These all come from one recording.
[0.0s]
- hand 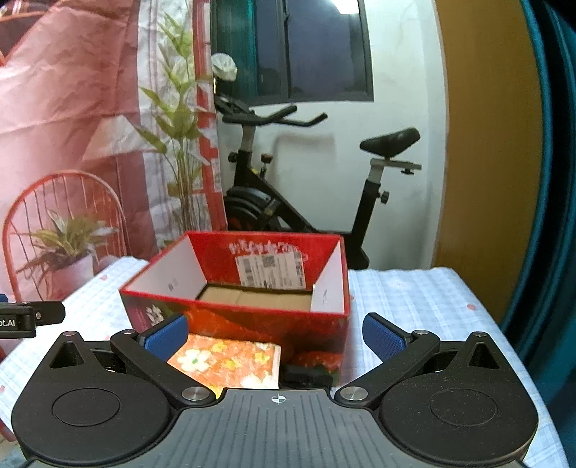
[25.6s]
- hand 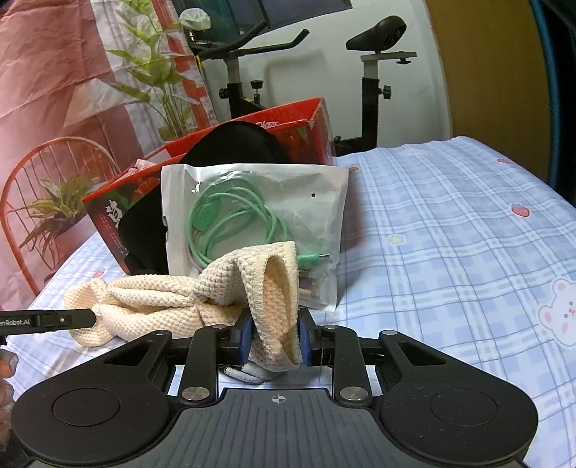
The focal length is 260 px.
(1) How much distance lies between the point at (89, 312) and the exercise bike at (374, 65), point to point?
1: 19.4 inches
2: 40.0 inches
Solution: 2: 40.0 inches
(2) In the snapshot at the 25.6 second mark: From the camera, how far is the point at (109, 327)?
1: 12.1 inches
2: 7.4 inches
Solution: 2: 7.4 inches
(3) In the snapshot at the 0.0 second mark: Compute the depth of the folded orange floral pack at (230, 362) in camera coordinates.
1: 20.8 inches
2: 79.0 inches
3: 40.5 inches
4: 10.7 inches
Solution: 4: 10.7 inches
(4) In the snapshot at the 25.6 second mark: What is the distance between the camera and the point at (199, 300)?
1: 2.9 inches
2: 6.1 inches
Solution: 2: 6.1 inches
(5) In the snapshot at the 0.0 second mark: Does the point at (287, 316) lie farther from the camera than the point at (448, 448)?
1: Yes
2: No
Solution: 1: Yes
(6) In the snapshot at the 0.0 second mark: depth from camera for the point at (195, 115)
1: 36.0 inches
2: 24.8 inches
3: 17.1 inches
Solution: 1: 36.0 inches
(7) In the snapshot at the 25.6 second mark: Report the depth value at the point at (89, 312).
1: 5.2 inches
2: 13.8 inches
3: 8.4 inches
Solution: 3: 8.4 inches
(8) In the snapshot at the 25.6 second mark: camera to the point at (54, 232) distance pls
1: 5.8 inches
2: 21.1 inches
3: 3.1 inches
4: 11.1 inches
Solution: 2: 21.1 inches
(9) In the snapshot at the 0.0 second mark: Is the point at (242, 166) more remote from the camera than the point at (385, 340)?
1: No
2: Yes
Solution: 2: Yes
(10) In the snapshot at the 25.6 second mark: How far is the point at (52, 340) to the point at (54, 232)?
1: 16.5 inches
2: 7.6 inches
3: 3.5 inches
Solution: 1: 16.5 inches
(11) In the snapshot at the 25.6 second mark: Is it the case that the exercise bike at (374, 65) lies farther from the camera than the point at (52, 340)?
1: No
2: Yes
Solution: 2: Yes
